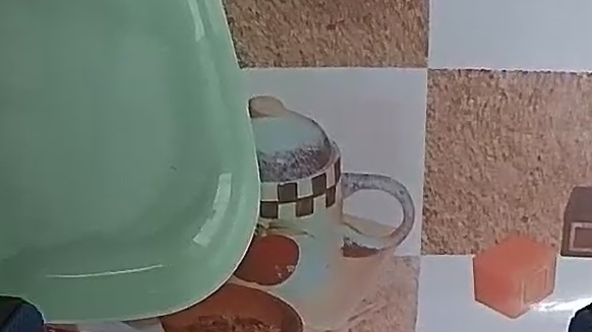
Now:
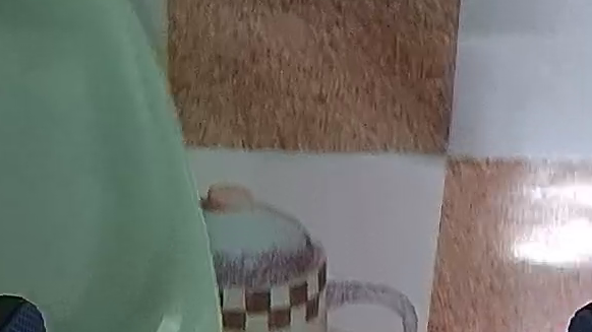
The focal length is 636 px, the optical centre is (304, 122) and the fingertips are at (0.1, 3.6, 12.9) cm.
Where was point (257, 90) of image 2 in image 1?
[284, 22]
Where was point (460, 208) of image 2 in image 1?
[441, 111]
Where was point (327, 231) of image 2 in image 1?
[339, 131]
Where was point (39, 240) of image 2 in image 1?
[119, 147]
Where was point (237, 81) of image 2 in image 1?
[269, 16]
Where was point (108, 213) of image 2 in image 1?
[174, 122]
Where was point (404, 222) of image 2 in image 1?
[398, 122]
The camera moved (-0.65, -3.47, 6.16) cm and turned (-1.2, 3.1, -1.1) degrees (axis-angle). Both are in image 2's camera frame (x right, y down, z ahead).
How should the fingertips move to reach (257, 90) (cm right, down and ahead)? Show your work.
In image 1: (284, 22)
Lens distortion: small
With the camera's turn undone = (284, 22) rotated by (1.2, -3.1, 1.1) degrees = (251, 7)
Shift in y = 7 - 90 = -83 px
Pixels from centre = 7 - 122 = -115 px
Depth = (focal length * move down - pixels from centre * move ahead) / shift = (636 * (-3.47) - (-115) * 6.16) / (-83) = (-2206.92 - (-708.4)) / (-83) = -1498.52 / (-83) = 18.1 cm
Right of the camera = (x - centre x) * depth / focal length = (257 - 304) * 18.1 / 636 = -1.3 cm
Down from the camera = (y - centre y) * depth / focal length = (90 - 122) * 18.1 / 636 = -0.9 cm
From the fingertips = (right, down, depth) - fingertips = (-1.3, -0.9, 18.1) - (0.1, 3.6, 12.9) = (-1.4, -4.5, 5.2) cm
Between the fingers? no
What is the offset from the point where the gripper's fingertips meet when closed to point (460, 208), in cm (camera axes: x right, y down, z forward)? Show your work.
In image 1: (441, 111)
Lens distortion: small
With the camera's turn undone = (441, 111) rotated by (1.2, -3.1, 1.1) degrees = (406, 100)
Shift in y = 100 - 208 = -108 px
Pixels from centre = 100 - 122 = -22 px
Depth = (focal length * move down - pixels from centre * move ahead) / shift = (636 * (-3.47) - (-22) * 6.16) / (-108) = (-2206.92 - (-135.52)) / (-108) = -2071.4 / (-108) = 19.2 cm
Right of the camera = (x - centre x) * depth / focal length = (460 - 304) * 19.2 / 636 = 4.7 cm
Down from the camera = (y - centre y) * depth / focal length = (208 - 122) * 19.2 / 636 = 2.6 cm
From the fingertips = (right, down, depth) - fingertips = (4.7, 2.6, 19.2) - (0.1, 3.6, 12.9) = (4.6, -1.0, 6.3) cm
Between the fingers? no
